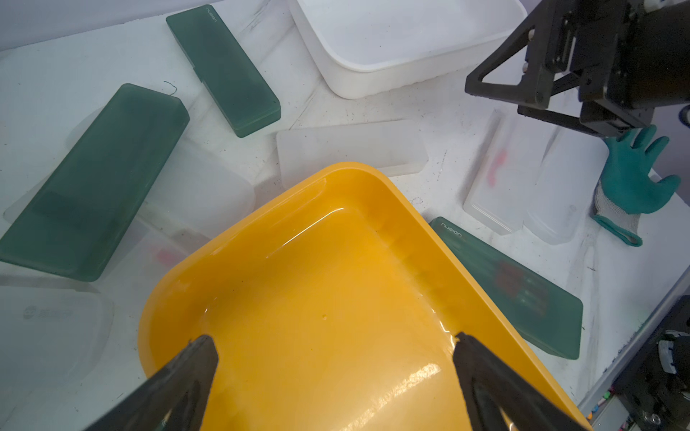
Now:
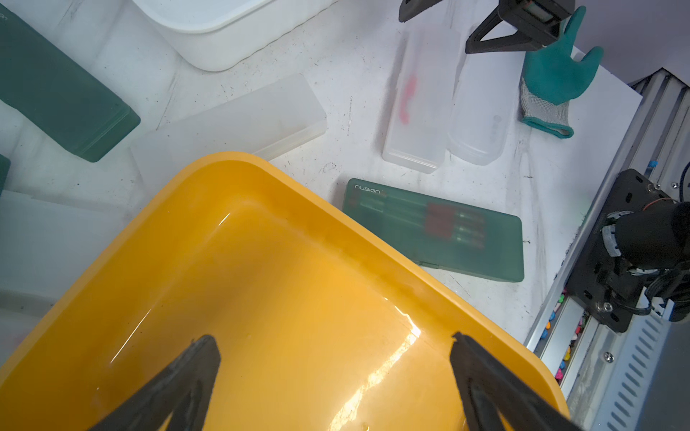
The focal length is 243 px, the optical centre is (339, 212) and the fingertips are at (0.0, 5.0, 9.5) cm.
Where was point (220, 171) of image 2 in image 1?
[346, 176]
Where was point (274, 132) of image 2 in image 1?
[384, 159]
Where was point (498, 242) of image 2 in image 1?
[558, 317]
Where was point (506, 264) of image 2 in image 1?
[562, 339]
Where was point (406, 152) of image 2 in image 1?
[488, 209]
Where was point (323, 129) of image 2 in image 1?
[419, 169]
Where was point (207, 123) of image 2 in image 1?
[335, 135]
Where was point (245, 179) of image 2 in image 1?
[360, 188]
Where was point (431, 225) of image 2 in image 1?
[500, 279]
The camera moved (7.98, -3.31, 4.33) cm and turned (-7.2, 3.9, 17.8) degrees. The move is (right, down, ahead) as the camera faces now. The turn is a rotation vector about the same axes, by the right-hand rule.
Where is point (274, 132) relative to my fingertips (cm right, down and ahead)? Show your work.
In image 1: (384, 159)
Lens distortion: small
With the camera's turn undone = (384, 159) rotated by (7.2, -3.9, -17.8) degrees = (345, 118)
Shift in x = 345 − 274 = 71 px
Pixels from centre = 345 − 339 = 6 px
Depth = (focal length × move right − pixels from centre × move ahead) / shift = (243 × 7.98 − 6 × 4.33) / 71 = (1939.14 − 25.98) / 71 = 1913.16 / 71 = 26.9 cm
Right of the camera ≈ -7.3 cm
Down from the camera ≈ -8.3 cm
Offset = (right, down, depth) − fingertips = (-7.3, -8.3, 26.9) − (0.0, 5.0, 9.5) = (-7.3, -13.3, 17.4) cm
If I closed now, would that point be between the fingertips? no
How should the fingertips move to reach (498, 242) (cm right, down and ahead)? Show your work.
In image 1: (558, 317)
Lens distortion: small
With the camera's turn undone = (558, 317) rotated by (7.2, -3.9, -17.8) degrees = (540, 216)
Shift in x = 540 − 498 = 42 px
Pixels from centre = 540 − 339 = 201 px
Depth = (focal length × move right − pixels from centre × move ahead) / shift = (243 × 7.98 − 201 × 4.33) / 42 = (1939.14 − 870.33) / 42 = 1068.81 / 42 = 25.4 cm
Right of the camera ≈ 16.7 cm
Down from the camera ≈ 3.0 cm
Offset = (right, down, depth) − fingertips = (16.7, 3.0, 25.4) − (0.0, 5.0, 9.5) = (16.7, -2.0, 15.9) cm
If I closed now, would that point be between the fingertips? no
